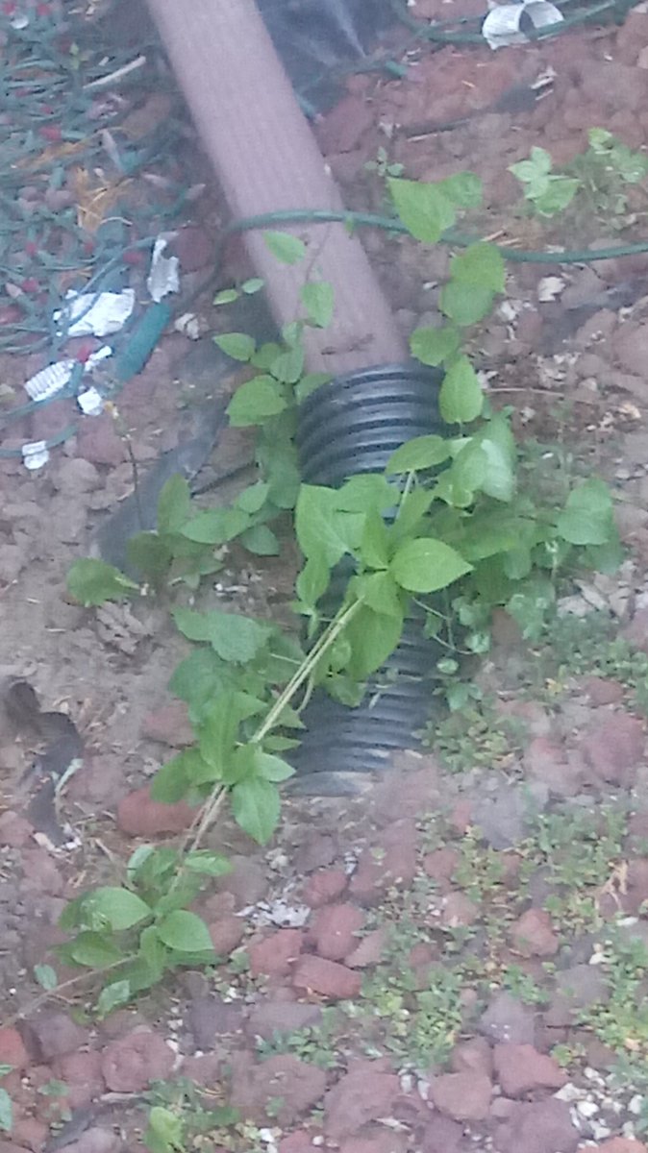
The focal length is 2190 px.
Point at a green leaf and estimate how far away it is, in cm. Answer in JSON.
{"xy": [224, 632], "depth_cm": 162.9}
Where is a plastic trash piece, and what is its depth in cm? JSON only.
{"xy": [96, 312], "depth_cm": 208.6}
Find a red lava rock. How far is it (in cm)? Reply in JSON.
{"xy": [275, 1088], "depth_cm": 145.7}
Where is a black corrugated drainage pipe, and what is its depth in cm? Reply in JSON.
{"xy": [406, 675], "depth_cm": 166.5}
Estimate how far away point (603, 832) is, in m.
1.541
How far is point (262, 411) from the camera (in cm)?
177.9
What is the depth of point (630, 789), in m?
1.562
